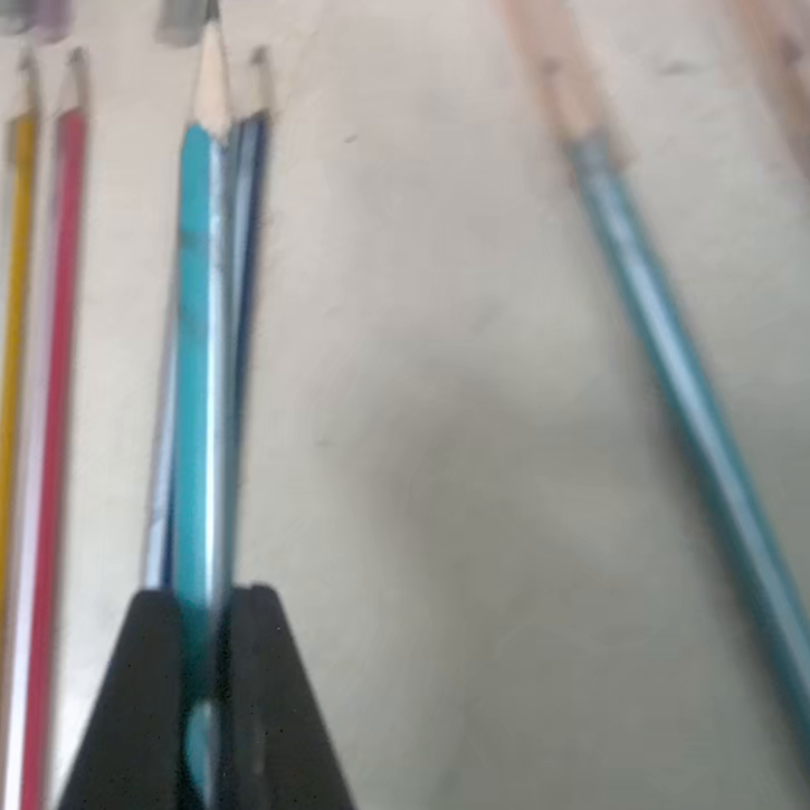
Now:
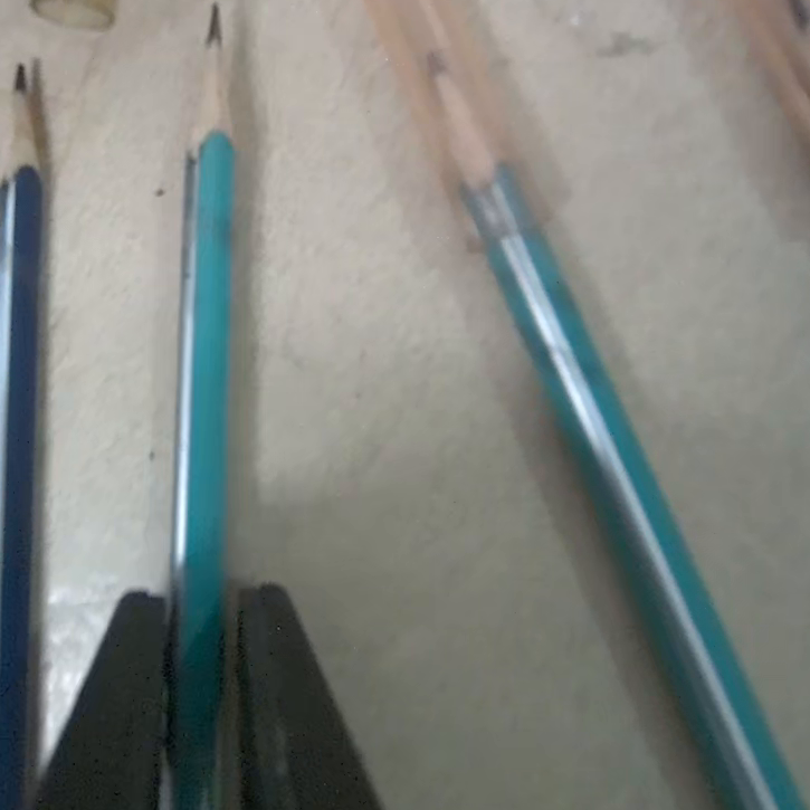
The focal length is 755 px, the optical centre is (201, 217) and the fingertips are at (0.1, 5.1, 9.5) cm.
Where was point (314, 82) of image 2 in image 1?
[464, 77]
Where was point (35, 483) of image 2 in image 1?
[247, 322]
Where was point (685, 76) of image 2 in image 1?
[717, 91]
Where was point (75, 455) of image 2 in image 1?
[279, 307]
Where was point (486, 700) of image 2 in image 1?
[564, 476]
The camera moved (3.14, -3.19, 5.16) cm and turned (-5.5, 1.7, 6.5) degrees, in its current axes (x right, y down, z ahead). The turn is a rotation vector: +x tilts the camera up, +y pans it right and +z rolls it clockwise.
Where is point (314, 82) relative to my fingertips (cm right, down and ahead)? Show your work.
Same point in image 1: (464, 77)
Lens distortion: small
With the camera's turn undone = (464, 77) rotated by (5.5, -1.7, -6.5) degrees = (423, -26)
Parallax in x = 423 - 314 = 109 px
Pixels from centre = 423 - 201 = 222 px
Depth = (focal length · move right - pixels from centre · move ahead) / parallax = (755 · 3.14 - 222 · 5.16) / 109 = (2370.7 - 1145.52) / 109 = 1225.18 / 109 = 11.2 cm
Right of the camera = (x - centre x) · depth / focal length = (314 - 201) · 11.2 / 755 = 1.7 cm
Down from the camera = (y - centre y) · depth / focal length = (82 - 217) · 11.2 / 755 = -2.0 cm
Offset = (right, down, depth) - fingertips = (1.7, -2.0, 11.2) - (0.1, 5.1, 9.5) = (1.6, -7.1, 1.7) cm
Is that point where the fingertips would close? no
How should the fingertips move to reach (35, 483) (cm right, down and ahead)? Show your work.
Same point in image 1: (247, 322)
Lens distortion: small
With the camera's turn undone = (247, 322) rotated by (5.5, -1.7, -6.5) degrees = (232, 244)
Parallax in y = 244 - 483 = -239 px
Pixels from centre = 244 - 217 = 27 px
Depth = (focal length · move down - pixels from centre · move ahead) / parallax = (755 · (-3.19) - 27 · 5.16) / (-239) = (-2408.45 - 139.32) / (-239) = -2547.77 / (-239) = 10.7 cm
Right of the camera ≈ -2.4 cm
Down from the camera ≈ 3.5 cm
Offset = (right, down, depth) - fingertips = (-2.4, 3.5, 10.7) - (0.1, 5.1, 9.5) = (-2.5, -1.6, 1.2) cm
Is that point where the fingertips would close? no
